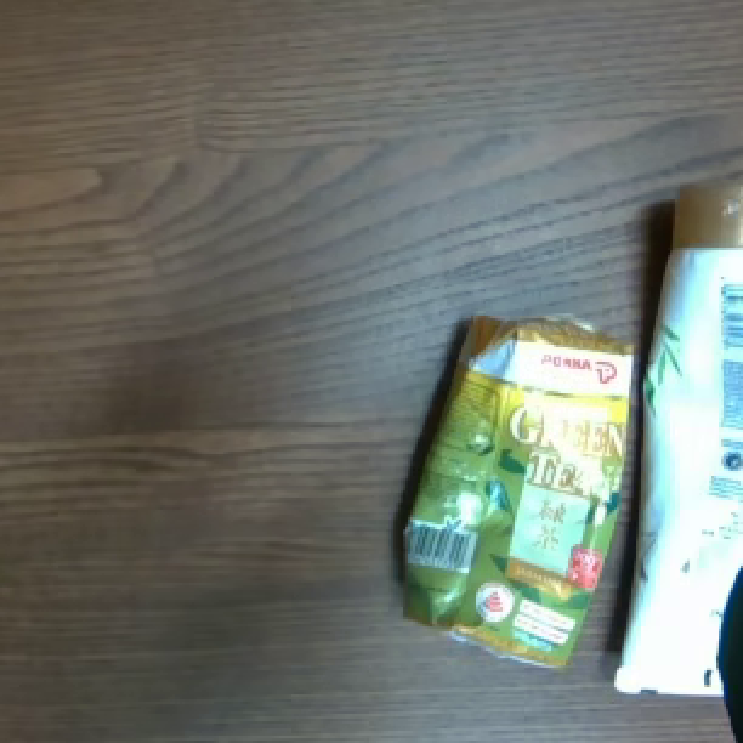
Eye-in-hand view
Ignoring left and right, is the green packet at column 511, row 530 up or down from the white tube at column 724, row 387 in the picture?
down
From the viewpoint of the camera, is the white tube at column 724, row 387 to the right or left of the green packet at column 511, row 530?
right
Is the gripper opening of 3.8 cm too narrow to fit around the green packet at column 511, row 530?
Yes.
